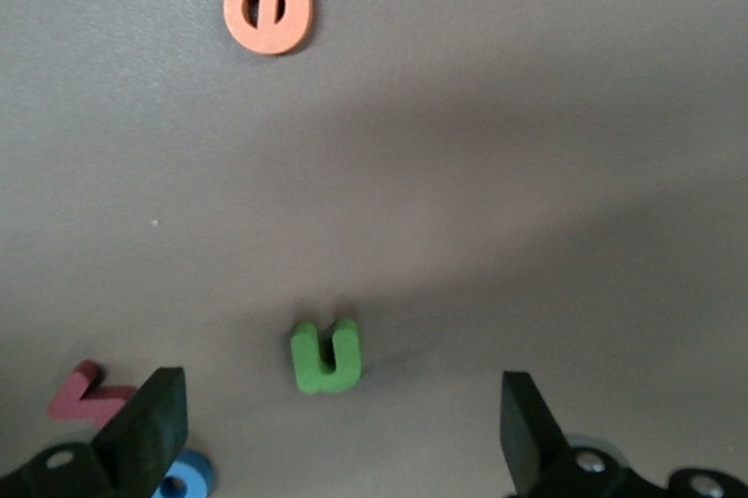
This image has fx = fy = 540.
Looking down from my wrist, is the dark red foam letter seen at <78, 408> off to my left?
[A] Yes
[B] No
A
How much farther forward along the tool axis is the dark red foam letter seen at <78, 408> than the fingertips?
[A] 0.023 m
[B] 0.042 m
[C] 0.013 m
A
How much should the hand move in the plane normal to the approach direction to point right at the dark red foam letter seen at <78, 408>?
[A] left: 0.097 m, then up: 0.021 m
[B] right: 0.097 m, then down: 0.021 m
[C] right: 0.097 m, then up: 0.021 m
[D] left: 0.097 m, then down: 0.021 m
D
